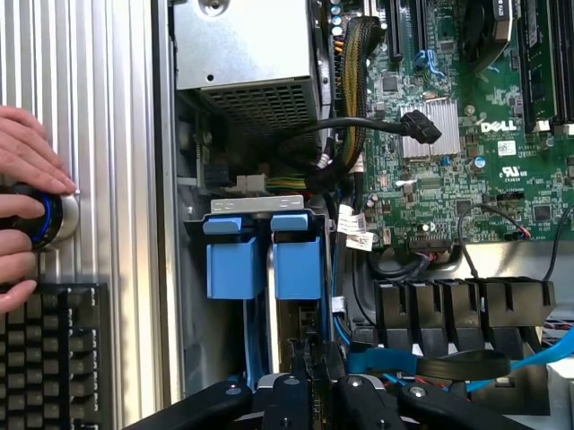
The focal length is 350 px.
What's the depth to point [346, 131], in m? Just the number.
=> 0.224
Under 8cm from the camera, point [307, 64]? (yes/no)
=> no
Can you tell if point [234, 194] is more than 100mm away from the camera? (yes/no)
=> yes
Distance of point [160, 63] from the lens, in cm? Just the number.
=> 16.2
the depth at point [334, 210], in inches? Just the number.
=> 11.2
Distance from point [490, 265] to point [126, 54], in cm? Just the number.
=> 39.8
